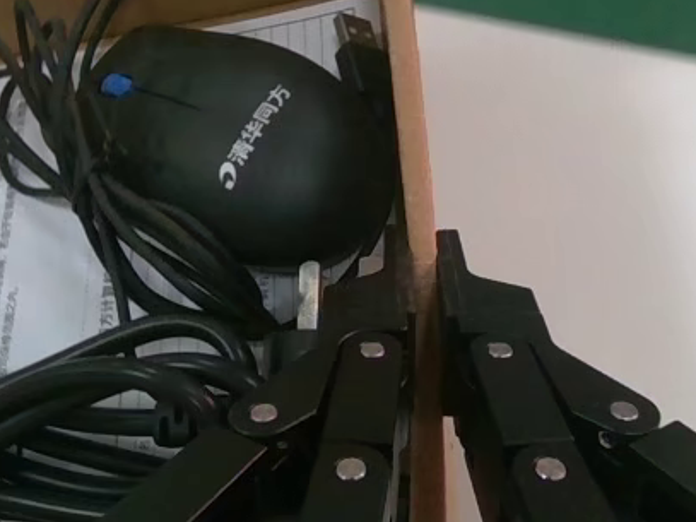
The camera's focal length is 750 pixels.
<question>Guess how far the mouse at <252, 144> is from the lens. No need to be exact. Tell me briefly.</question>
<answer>From the viewpoint of this photo, the mouse at <252, 144> is 19 cm away.</answer>
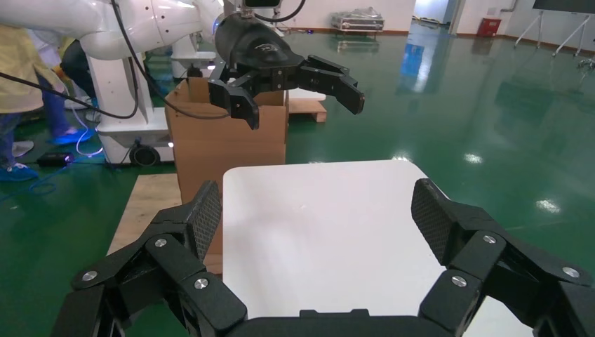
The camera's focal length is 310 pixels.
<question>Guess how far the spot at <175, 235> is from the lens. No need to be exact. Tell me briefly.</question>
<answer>From the viewpoint of this photo, the spot at <175, 235> is 11 cm away.</answer>
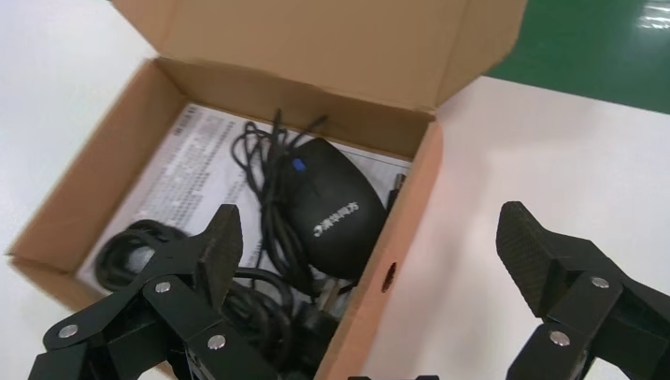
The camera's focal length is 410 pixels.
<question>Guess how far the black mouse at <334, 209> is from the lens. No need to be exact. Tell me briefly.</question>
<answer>From the viewpoint of this photo, the black mouse at <334, 209> is 25 cm away.</answer>
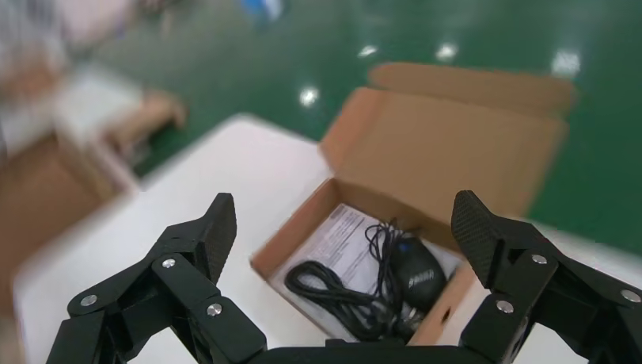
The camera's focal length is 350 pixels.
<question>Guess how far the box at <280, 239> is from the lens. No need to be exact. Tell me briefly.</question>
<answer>From the viewpoint of this photo, the box at <280, 239> is 52 cm away.</answer>
